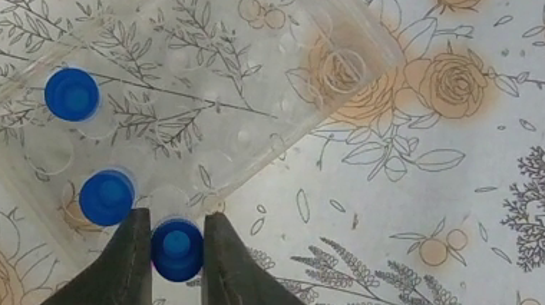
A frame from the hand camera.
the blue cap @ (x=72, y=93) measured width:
12mm
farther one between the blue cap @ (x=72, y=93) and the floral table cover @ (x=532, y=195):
The floral table cover
